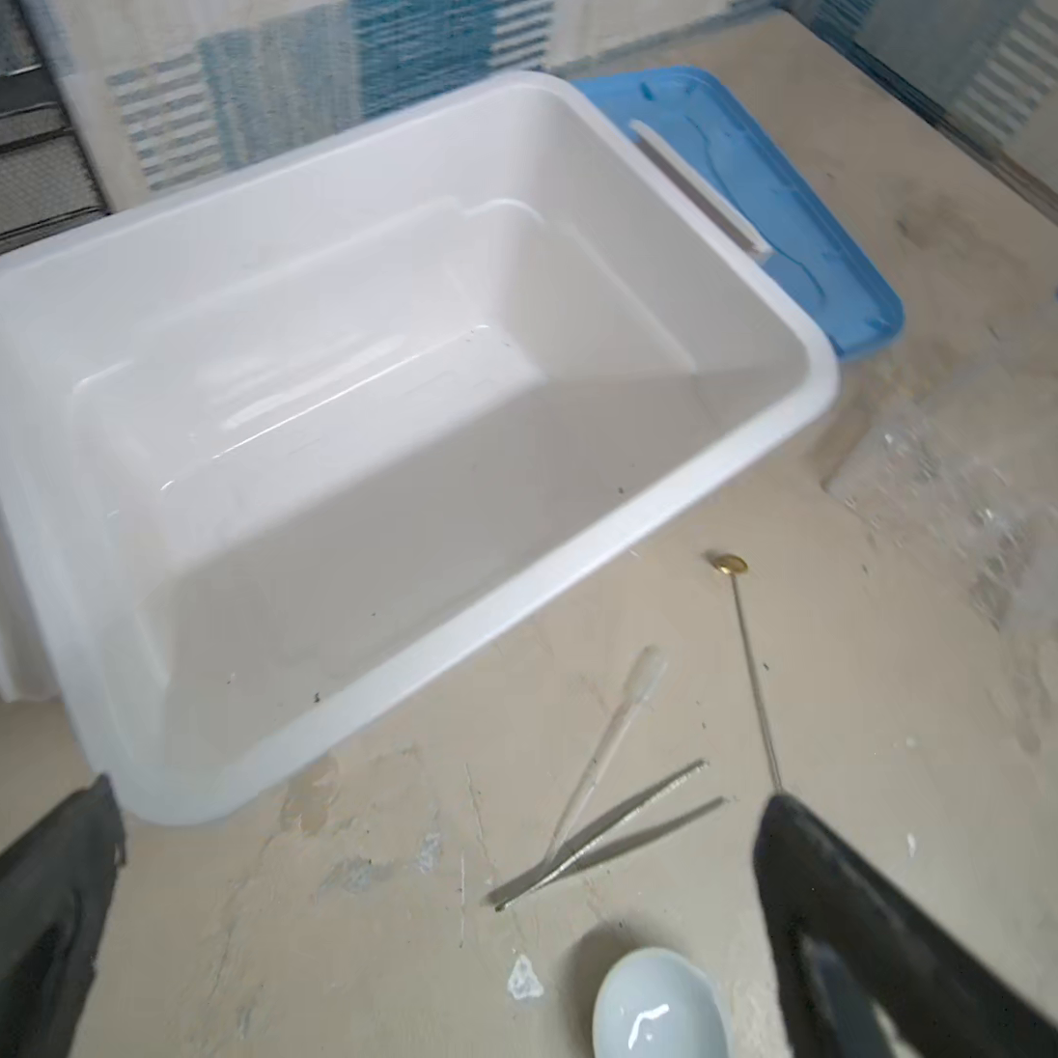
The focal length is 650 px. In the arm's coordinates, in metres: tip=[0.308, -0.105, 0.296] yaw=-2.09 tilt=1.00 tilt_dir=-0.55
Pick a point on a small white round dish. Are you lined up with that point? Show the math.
Small white round dish: pixel (657, 1016)
Going straight down, the gripper lands at: (408, 860)
Gap right in the picture ~ 0.120 m
Gap up in the picture ~ -0.063 m
Picture right, in the arm's axes = (cos(yaw), sin(yaw)) = (cos(-2.09), sin(-2.09)) = (-0.496, -0.868)
Picture up, in the arm's axes = (-sin(yaw), cos(yaw)) = (0.868, -0.496)
Move = gap right * picture right + gap up * picture up = 0.120 * (-0.496, -0.868) + (-0.063) * (0.868, -0.496) = (-0.114, -0.073) m
Target = tip + move = (0.308, -0.105) + (-0.114, -0.073) = (0.194, -0.178) m
Distance to move = sqrt((-0.114)**2 + (-0.073)**2) = 0.135 m
Lined up (within 0.02 m)? 0.135 >= 0.02, so no
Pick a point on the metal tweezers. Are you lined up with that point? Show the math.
Metal tweezers: pixel (580, 854)
Going straight down, the gripper lands at: (408, 860)
Gap right in the picture ~ 0.091 m
Gap up in the picture ~ 0.001 m
Picture right, in the arm's axes = (cos(yaw), sin(yaw)) = (cos(-2.09), sin(-2.09)) = (-0.496, -0.868)
Picture up, in the arm's axes = (-sin(yaw), cos(yaw)) = (0.868, -0.496)
Move = gap right * picture right + gap up * picture up = 0.091 * (-0.496, -0.868) + 0.001 * (0.868, -0.496) = (-0.044, -0.079) m
Target = tip + move = (0.308, -0.105) + (-0.044, -0.079) = (0.264, -0.184) m
Distance to move = sqrt((-0.044)**2 + (-0.079)**2) = 0.090 m
Lined up (within 0.02 m)? 0.090 >= 0.02, so no
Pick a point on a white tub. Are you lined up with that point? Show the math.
White tub: pixel (354, 388)
Going straight down, the gripper lands at: (408, 860)
Gap right in the picture ~ -0.041 m
Gap up in the picture ~ 0.271 m
Picture right, in the arm's axes = (cos(yaw), sin(yaw)) = (cos(-2.09), sin(-2.09)) = (-0.496, -0.868)
Picture up, in the arm's axes = (-sin(yaw), cos(yaw)) = (0.868, -0.496)
Move = gap right * picture right + gap up * picture up = -0.041 * (-0.496, -0.868) + 0.271 * (0.868, -0.496) = (0.256, -0.099) m
Target = tip + move = (0.308, -0.105) + (0.256, -0.099) = (0.564, -0.204) m
Distance to move = sqrt(0.256**2 + (-0.099)**2) = 0.274 m
Lined up (within 0.02 m)? 0.274 >= 0.02, so no
